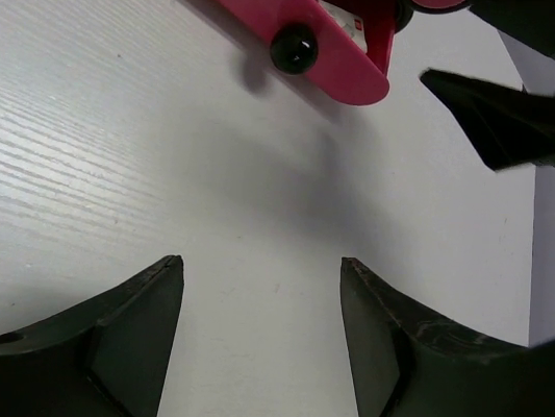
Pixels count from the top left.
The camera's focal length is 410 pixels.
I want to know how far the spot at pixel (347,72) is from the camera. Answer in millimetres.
The spot at pixel (347,72) sits about 286 millimeters away.
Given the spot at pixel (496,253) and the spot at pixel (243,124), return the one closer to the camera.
The closer one is the spot at pixel (243,124).
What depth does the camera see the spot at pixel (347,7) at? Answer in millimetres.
Depth: 319 millimeters.
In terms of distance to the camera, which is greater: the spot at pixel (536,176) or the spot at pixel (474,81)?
The more distant is the spot at pixel (536,176).
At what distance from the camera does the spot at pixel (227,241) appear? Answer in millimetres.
Looks like 257 millimeters.
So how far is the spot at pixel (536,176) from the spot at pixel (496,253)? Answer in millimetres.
Approximately 333 millimeters.
